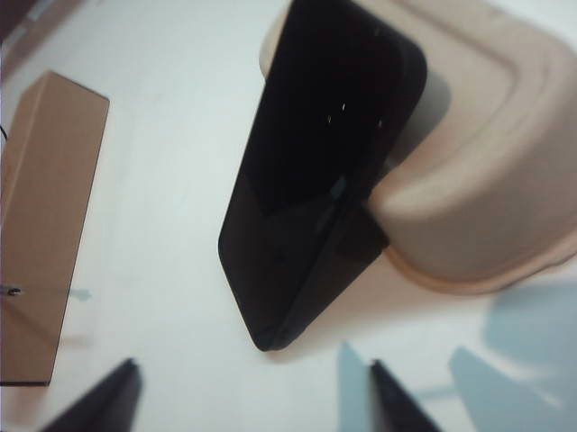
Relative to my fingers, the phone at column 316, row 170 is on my right.
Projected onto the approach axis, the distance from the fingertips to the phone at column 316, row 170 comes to 81 millimetres.
